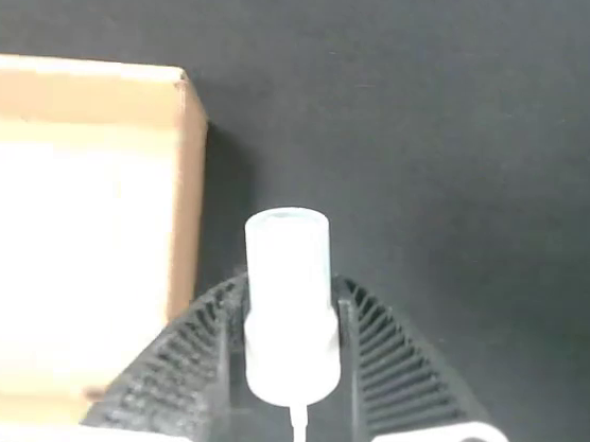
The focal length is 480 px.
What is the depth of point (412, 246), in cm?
25.9
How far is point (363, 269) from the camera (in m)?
0.255
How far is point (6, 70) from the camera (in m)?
0.212
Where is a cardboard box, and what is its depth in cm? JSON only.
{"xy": [94, 144], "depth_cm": 26.5}
